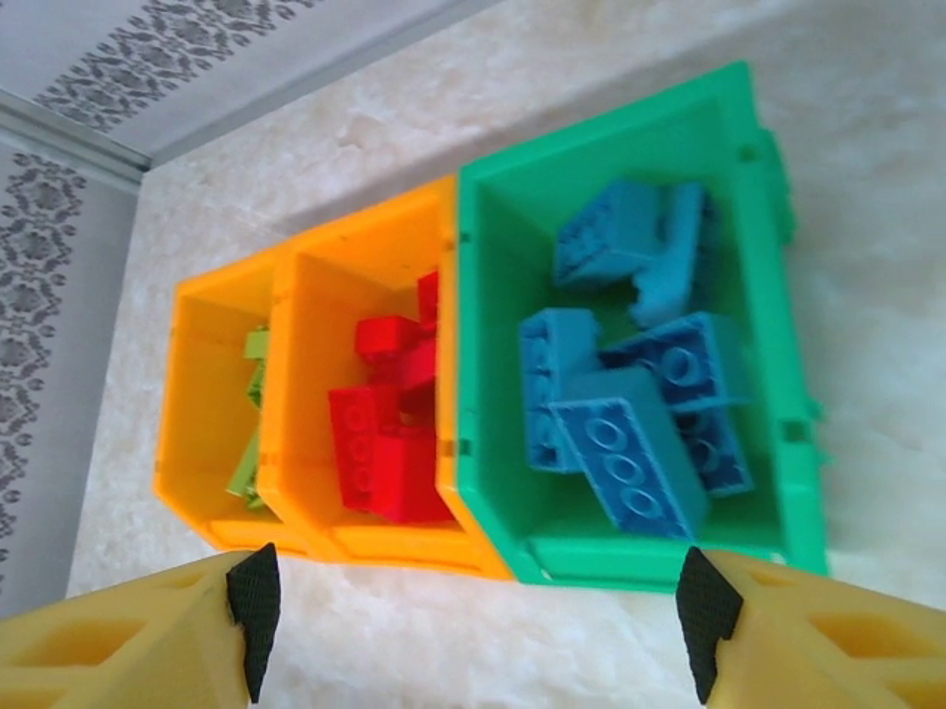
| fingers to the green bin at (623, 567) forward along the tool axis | 9.7 centimeters. |
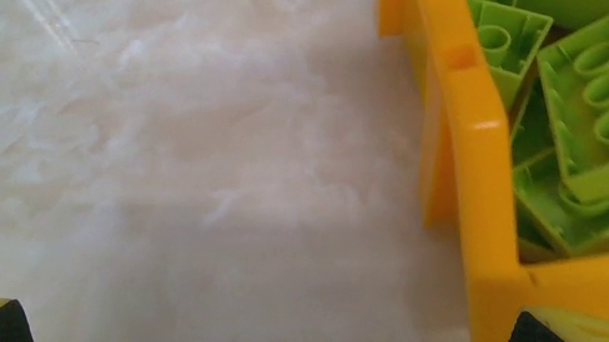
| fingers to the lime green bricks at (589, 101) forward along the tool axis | 5.9 centimeters. |
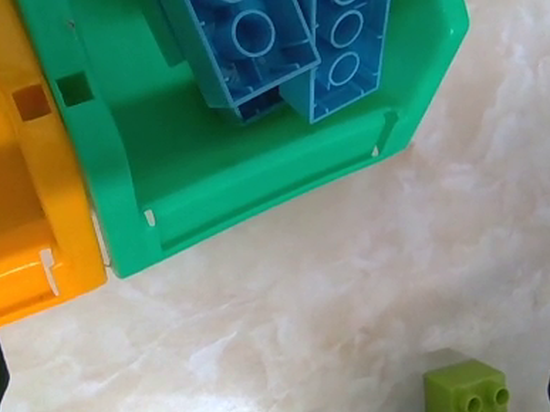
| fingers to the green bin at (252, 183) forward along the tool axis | 9.3 centimeters. |
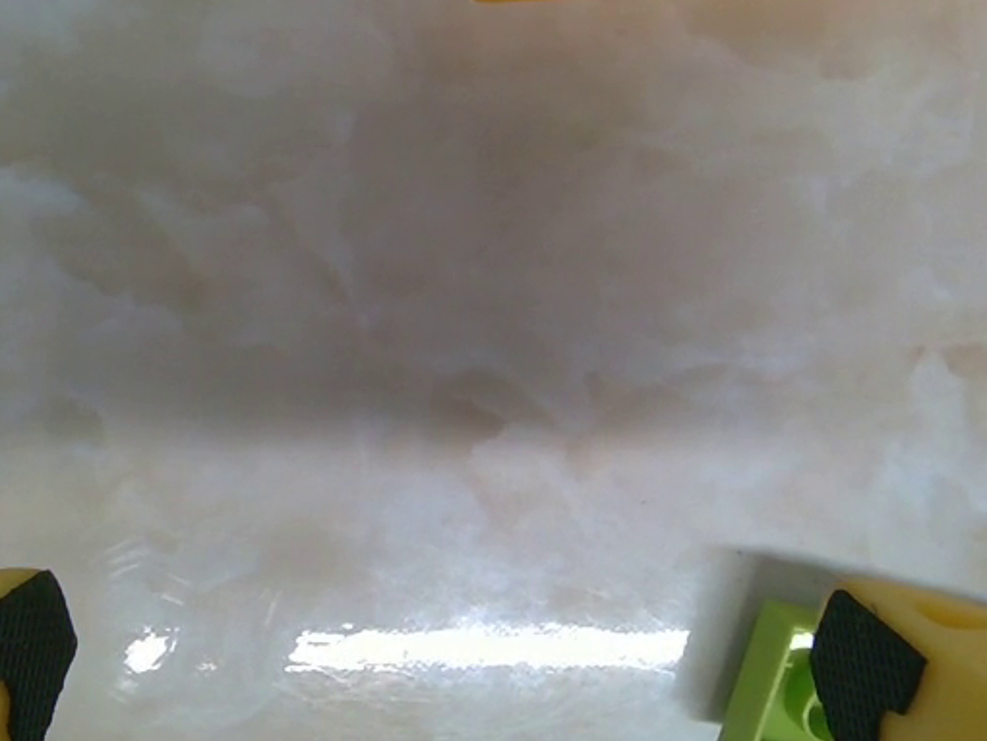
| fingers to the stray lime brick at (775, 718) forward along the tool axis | 2.7 centimeters. |
